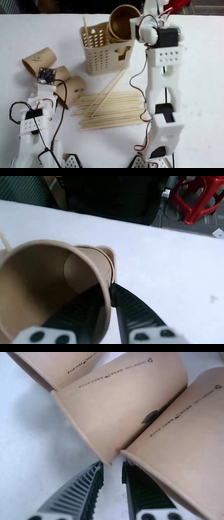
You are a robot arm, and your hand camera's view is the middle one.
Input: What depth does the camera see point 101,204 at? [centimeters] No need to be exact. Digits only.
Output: 71
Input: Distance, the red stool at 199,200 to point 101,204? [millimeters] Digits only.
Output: 770
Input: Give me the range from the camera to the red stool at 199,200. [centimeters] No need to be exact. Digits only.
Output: 110
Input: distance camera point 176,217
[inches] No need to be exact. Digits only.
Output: 50
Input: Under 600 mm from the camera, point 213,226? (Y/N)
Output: N
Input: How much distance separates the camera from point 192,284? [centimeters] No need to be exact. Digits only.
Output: 35
